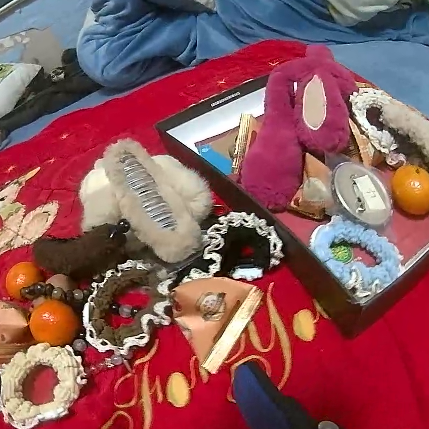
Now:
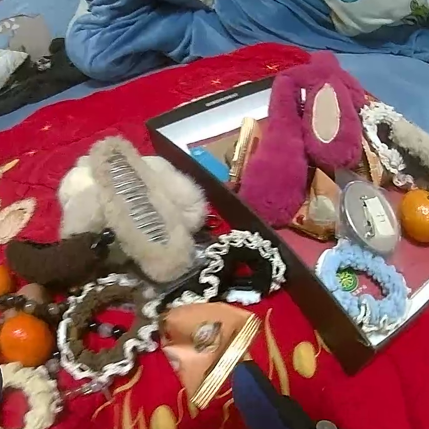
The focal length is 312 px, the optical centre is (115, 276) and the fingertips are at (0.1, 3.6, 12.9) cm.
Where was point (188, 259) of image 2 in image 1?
[195, 241]
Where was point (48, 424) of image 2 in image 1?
[75, 396]
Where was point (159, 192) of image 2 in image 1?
[167, 186]
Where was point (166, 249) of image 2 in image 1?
[175, 234]
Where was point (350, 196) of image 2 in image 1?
[340, 176]
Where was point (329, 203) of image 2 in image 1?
[320, 184]
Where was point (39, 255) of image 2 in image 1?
[63, 248]
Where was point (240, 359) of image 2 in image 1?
[245, 327]
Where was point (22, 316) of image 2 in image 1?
[49, 302]
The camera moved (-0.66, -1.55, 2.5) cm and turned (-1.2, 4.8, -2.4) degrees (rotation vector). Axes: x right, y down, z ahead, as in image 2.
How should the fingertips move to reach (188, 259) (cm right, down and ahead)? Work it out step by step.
Same point in image 1: (195, 241)
Lens distortion: small
With the camera's turn undone = (195, 241) rotated by (1.2, -4.8, 2.4) degrees = (169, 238)
Disparity in y = 238 − 259 = -21 px
Pixels from centre = 238 − 276 = -38 px
Depth = (focal length × move down − pixels from centre × move ahead) ÷ disparity = (312 × (-1.55) − (-38) × 2.5) ÷ (-21) = (-483.6 − (-95)) ÷ (-21) = -388.6 ÷ (-21) = 18.5 cm
Right of the camera = (x − centre x) × depth ÷ focal length = (188 − 115) × 18.5 ÷ 312 = 4.3 cm
Down from the camera = (y − centre y) × depth ÷ focal length = (259 − 276) × 18.5 ÷ 312 = -1.0 cm
From the fingertips = (right, down, depth) − fingertips = (4.3, -1.0, 18.5) − (0.1, 3.6, 12.9) = (4.2, -4.6, 5.6) cm
If I closed now, would that point be between the fingertips? no
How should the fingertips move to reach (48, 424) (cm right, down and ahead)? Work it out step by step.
Same point in image 1: (75, 396)
Lens distortion: too large to triangulate
Estimated depth ≈ 17.4 cm
Right of the camera ≈ -4.1 cm
Down from the camera ≈ 9.2 cm
From the fingertips = (right, down, depth) − fingertips = (-4.1, 9.2, 17.4) − (0.1, 3.6, 12.9) = (-4.2, 5.6, 4.5) cm
If I closed now, would that point be between the fingertips? no
